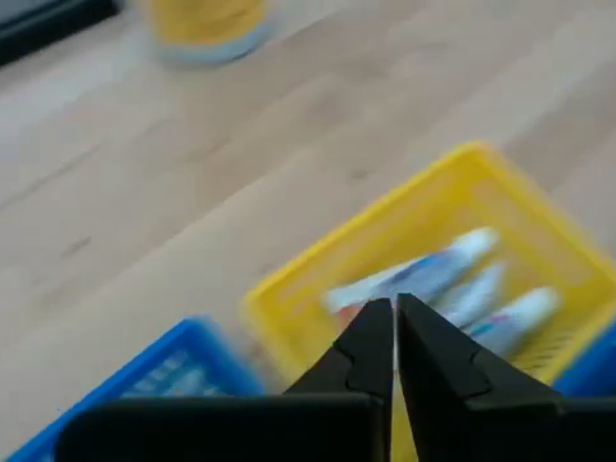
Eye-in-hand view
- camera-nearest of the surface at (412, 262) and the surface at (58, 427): the surface at (58, 427)
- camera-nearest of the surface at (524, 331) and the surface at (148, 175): the surface at (524, 331)
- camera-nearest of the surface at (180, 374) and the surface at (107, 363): the surface at (180, 374)
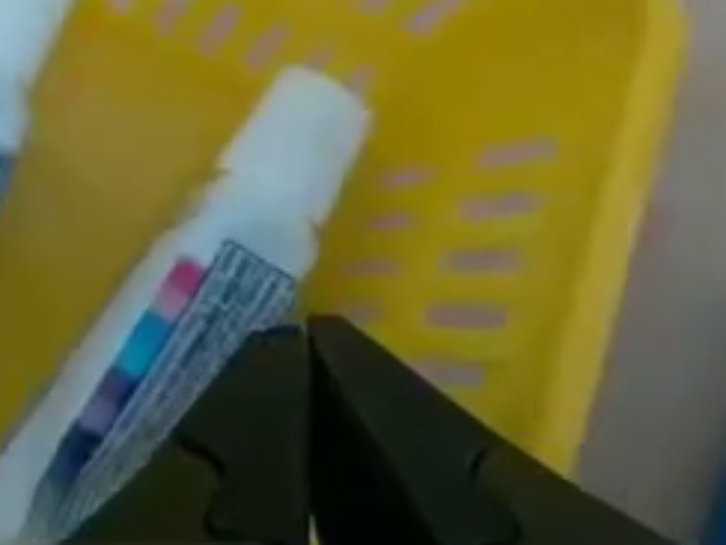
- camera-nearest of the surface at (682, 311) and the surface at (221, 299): the surface at (221, 299)
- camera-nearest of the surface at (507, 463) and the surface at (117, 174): the surface at (507, 463)
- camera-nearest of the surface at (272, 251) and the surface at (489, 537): the surface at (489, 537)
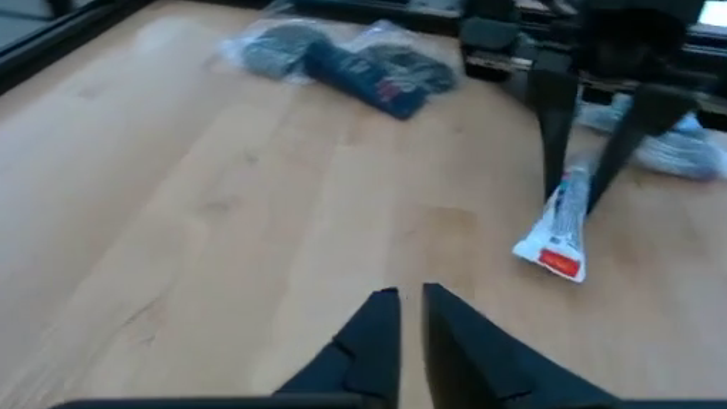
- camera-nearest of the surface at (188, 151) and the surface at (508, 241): the surface at (508, 241)
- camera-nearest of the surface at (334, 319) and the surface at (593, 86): the surface at (334, 319)
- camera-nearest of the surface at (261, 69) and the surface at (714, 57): the surface at (261, 69)
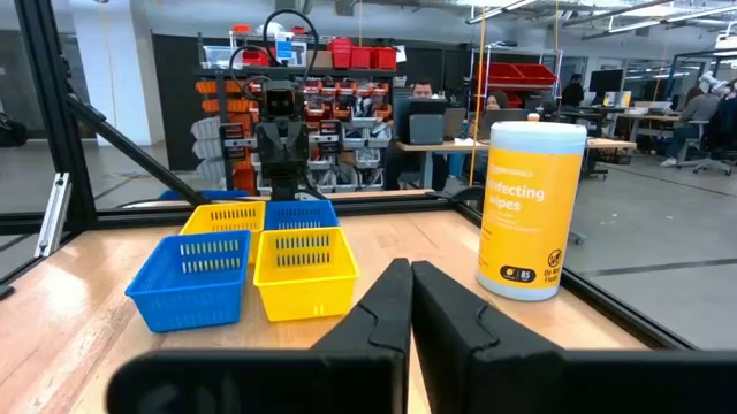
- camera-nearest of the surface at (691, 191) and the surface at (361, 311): the surface at (361, 311)
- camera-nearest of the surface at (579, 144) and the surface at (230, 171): the surface at (579, 144)
